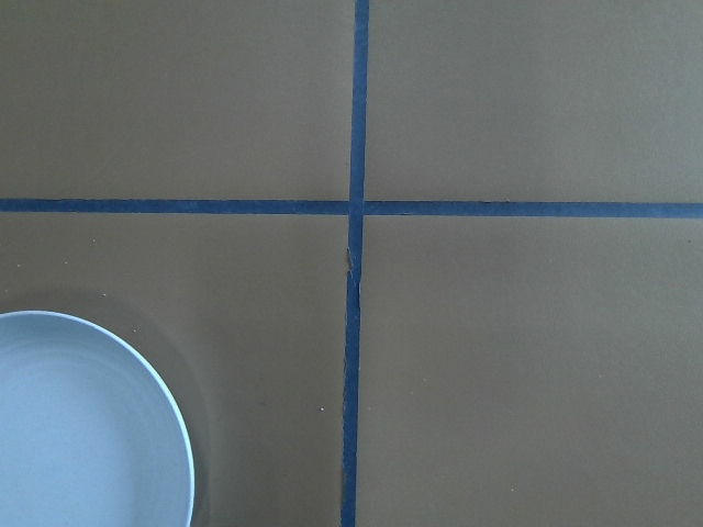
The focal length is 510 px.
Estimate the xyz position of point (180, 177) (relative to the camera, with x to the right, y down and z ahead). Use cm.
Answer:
(-12.6, -6.2, 37.3)

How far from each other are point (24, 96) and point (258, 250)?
219mm

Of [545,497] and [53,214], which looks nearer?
[545,497]

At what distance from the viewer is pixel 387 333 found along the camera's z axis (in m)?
0.355

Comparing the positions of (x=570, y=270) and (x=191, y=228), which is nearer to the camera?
(x=570, y=270)

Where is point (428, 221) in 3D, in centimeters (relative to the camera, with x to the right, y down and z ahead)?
(5.3, -2.9, 35.6)

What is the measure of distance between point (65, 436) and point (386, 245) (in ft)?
0.883

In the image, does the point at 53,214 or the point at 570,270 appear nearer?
the point at 570,270

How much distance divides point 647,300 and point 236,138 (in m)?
0.308

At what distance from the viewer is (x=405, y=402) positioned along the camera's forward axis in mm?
351

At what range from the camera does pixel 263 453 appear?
358 millimetres

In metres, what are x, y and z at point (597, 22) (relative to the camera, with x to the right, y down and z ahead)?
(0.171, -0.168, 0.354)

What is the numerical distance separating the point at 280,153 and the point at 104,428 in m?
0.235

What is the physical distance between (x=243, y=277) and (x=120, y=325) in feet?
0.323

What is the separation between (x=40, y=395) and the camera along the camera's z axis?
1.207 feet

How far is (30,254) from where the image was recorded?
1.246ft

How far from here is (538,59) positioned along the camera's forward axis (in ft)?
1.168

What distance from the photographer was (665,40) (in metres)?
0.350

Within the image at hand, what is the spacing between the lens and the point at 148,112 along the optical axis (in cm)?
37.7

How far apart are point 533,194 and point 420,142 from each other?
0.284ft

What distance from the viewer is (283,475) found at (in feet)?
1.167
